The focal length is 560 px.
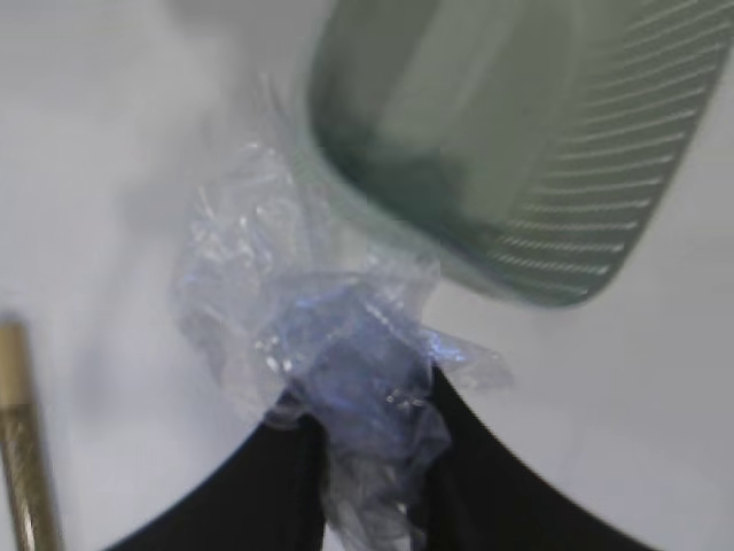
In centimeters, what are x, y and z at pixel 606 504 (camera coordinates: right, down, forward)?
(13.4, 14.2, 32.2)

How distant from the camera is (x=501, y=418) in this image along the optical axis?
306 millimetres

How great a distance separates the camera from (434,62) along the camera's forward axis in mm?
296

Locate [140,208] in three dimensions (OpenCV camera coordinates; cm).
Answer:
(-10.3, -2.1, 25.6)

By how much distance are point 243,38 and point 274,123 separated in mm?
42

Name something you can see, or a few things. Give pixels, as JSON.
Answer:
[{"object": "crumpled clear plastic sheet", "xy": [310, 333]}]

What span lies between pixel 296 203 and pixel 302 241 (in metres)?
0.019

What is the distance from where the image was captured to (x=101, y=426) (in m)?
0.247

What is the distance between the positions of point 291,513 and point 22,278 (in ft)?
0.730

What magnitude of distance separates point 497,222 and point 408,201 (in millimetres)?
49

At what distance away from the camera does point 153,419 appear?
0.254 meters

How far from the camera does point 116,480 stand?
24.8cm

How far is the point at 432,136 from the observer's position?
295 millimetres

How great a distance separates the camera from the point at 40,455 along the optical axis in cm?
23.9

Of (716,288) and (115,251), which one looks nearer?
(115,251)

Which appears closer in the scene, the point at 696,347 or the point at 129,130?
the point at 129,130

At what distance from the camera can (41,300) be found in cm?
24.3

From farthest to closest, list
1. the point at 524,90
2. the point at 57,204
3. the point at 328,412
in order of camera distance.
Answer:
1. the point at 524,90
2. the point at 57,204
3. the point at 328,412
